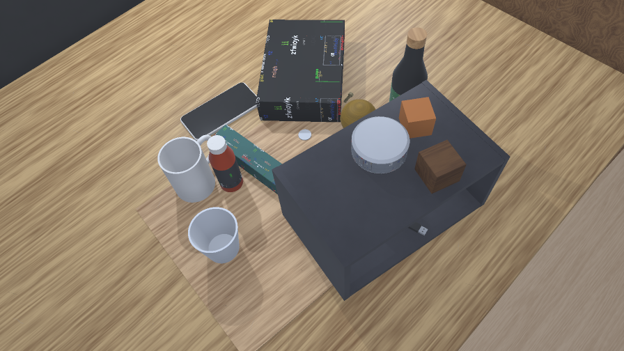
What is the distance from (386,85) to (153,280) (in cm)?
59.1

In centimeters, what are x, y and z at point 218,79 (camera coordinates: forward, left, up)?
(103.0, 20.2, 20.7)

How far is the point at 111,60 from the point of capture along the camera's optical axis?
42.42 inches

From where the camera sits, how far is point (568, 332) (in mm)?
1488

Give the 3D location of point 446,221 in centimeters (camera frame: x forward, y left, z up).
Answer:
(81.7, -23.1, -7.8)

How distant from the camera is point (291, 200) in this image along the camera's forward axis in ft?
2.33

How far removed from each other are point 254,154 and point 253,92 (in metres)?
0.18

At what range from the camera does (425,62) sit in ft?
3.36

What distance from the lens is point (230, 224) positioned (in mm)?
799

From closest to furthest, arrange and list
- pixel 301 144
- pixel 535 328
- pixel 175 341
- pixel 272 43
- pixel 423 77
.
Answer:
pixel 175 341 → pixel 423 77 → pixel 301 144 → pixel 272 43 → pixel 535 328

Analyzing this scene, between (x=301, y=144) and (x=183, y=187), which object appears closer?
(x=183, y=187)

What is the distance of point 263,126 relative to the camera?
95.6 cm

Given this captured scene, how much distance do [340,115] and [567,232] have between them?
1165mm

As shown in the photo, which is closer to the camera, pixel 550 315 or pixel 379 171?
pixel 379 171

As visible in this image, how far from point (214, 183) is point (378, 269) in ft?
1.12

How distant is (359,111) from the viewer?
2.869 ft

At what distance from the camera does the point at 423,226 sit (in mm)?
814
